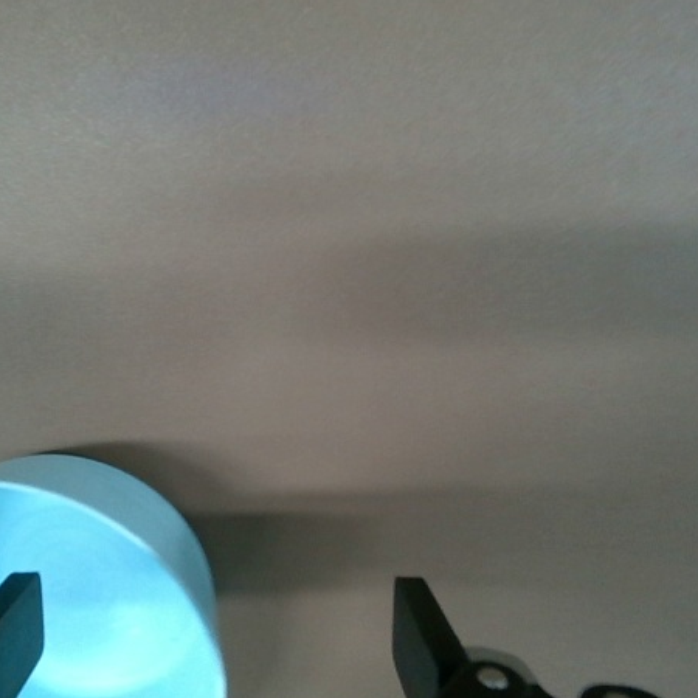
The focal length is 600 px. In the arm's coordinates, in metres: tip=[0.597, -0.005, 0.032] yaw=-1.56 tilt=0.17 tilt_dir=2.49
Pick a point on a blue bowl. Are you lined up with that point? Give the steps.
Blue bowl: at (75, 604)
Spot straight below the gripper: (240, 526)
Gap right in the image ≈ -0.059 m
Gap up in the image ≈ -0.031 m
Image right, in the arm's axes = (cos(yaw), sin(yaw)) = (cos(-1.56), sin(-1.56)) = (0.011, -1.000)
Image up, in the arm's axes = (-sin(yaw), cos(yaw)) = (1.000, 0.011)
Move = gap right × image right + gap up × image up = -0.059 × (0.011, -1.000) + (-0.031) × (1.000, 0.011) = (-0.032, 0.059) m
Target = tip + move = (0.597, -0.005) + (-0.032, 0.059) = (0.565, 0.054) m
Distance to move = √((-0.032)² + 0.059²) = 0.067 m
Lined up (within 0.02 m)? 0.067 ≥ 0.02, so no
